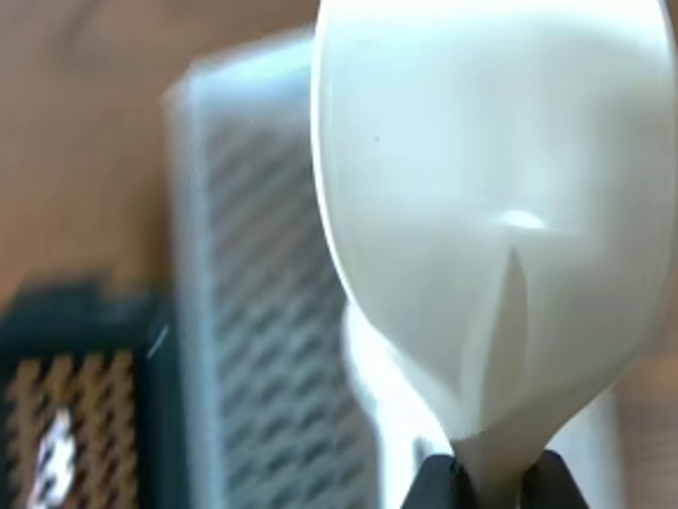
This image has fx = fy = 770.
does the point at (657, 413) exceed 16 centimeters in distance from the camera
yes

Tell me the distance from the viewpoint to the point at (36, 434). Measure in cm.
35.9 centimeters

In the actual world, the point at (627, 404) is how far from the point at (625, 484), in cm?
2.9 centimeters

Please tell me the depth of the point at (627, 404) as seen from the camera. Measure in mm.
268 millimeters

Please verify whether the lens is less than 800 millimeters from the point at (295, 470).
yes

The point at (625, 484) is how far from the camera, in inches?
10.5 inches

